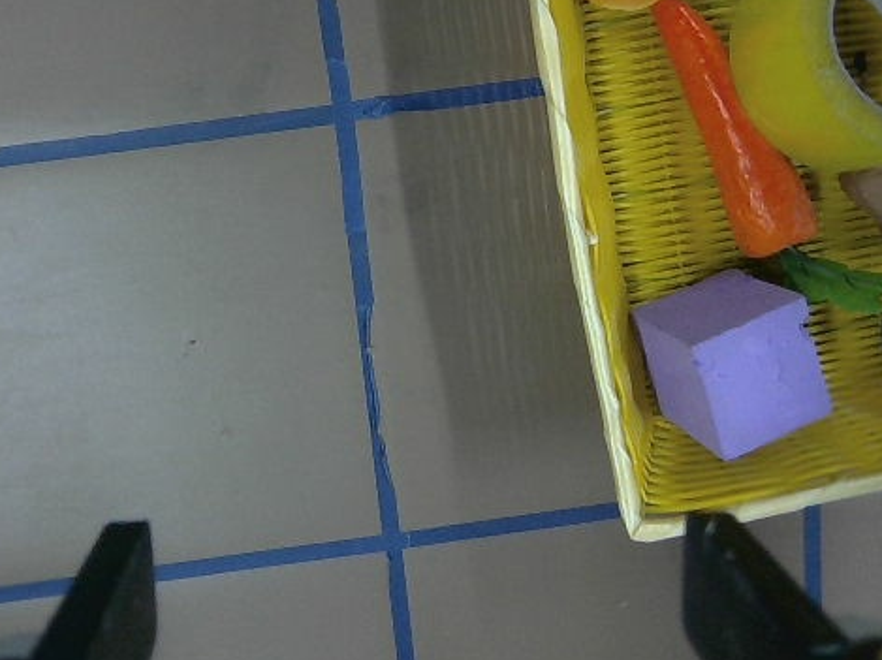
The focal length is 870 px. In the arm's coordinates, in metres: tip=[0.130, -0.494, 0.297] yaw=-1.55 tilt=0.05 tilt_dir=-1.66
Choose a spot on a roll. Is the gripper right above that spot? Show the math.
Roll: pixel (802, 96)
Where the gripper would land: (348, 273)
Gap right in the picture ≈ 0.194 m
Gap up in the picture ≈ 0.085 m
Picture right, in the arm's axes = (cos(yaw), sin(yaw)) = (cos(-1.55), sin(-1.55)) = (0.021, -1.000)
Picture up, in the arm's axes = (-sin(yaw), cos(yaw)) = (1.000, 0.021)
Move = gap right × picture right + gap up × picture up = 0.194 × (0.021, -1.000) + 0.085 × (1.000, 0.021) = (0.089, -0.192) m
Goal = tip + move = (0.130, -0.494) + (0.089, -0.192) = (0.219, -0.686) m
Length of the move = √(0.089² + (-0.192)²) = 0.212 m
Lined up (within 0.02 m)? 0.212 ≥ 0.02, so no
